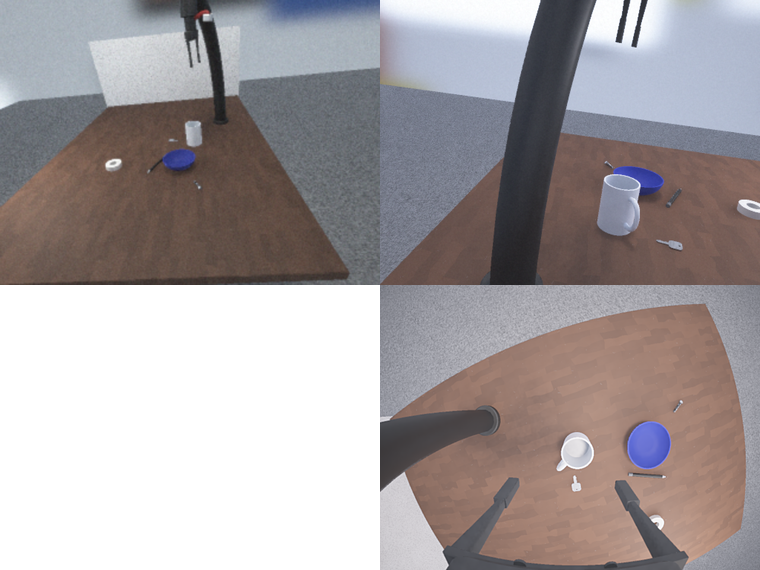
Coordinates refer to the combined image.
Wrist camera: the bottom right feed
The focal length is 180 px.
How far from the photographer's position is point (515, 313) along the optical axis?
1.186 metres

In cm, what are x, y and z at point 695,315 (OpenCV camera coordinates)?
(44.7, -40.0, 46.9)

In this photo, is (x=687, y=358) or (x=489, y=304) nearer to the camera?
(x=687, y=358)

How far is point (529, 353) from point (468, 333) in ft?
3.734

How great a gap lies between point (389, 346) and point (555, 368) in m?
2.251

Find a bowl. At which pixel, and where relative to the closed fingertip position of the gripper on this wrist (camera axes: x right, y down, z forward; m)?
[649,445], offset (0.236, 0.002, 0.356)

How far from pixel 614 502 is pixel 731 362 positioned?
171.2cm

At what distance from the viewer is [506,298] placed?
117.4 centimetres

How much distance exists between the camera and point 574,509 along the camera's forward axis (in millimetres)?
537

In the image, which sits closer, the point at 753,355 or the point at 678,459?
the point at 678,459

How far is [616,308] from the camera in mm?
1166

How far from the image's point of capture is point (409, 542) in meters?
0.421

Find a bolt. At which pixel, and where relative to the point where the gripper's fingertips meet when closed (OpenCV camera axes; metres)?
[677, 406], offset (0.329, -0.113, 0.338)

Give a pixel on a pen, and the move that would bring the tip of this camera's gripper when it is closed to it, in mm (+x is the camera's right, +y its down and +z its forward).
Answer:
(645, 475), offset (230, 94, 358)

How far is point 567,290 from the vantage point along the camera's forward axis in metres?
1.160

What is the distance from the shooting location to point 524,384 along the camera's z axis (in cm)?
50.7

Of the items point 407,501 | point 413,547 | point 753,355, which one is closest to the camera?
point 413,547

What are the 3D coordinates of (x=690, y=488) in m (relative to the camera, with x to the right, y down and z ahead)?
(0.417, 0.211, 0.524)

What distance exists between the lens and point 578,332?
49.0 centimetres

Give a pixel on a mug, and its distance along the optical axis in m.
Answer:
(576, 451), 0.517 m

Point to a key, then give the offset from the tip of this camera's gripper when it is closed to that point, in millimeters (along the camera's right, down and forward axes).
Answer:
(576, 485), offset (21, 121, 372)

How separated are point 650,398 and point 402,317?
248.8cm
